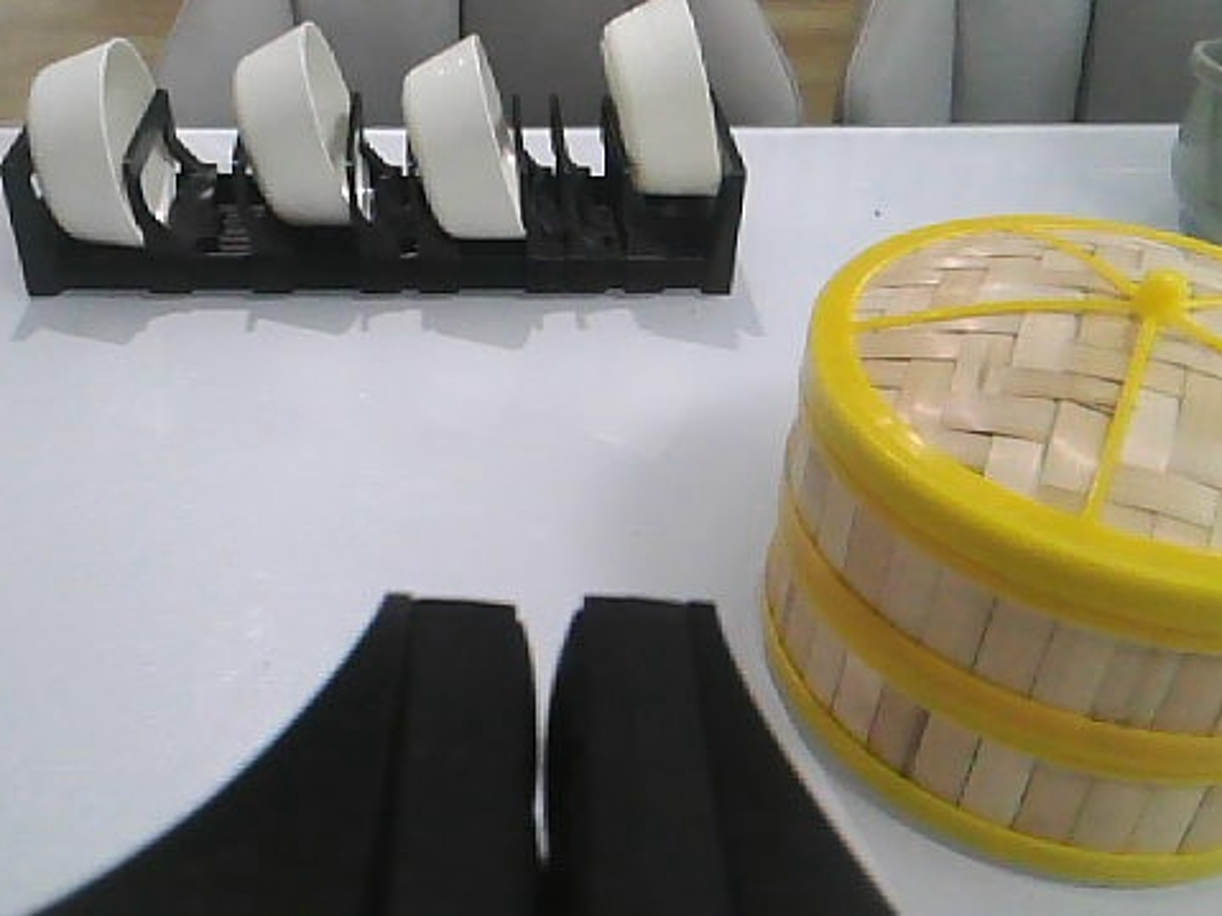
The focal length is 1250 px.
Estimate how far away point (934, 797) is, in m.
0.439
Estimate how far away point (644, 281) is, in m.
0.730
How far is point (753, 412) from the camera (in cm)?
64.6
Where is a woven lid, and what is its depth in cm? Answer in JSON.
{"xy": [1108, 412], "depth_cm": 39.7}
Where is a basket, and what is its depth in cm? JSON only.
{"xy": [1062, 572], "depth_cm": 36.0}
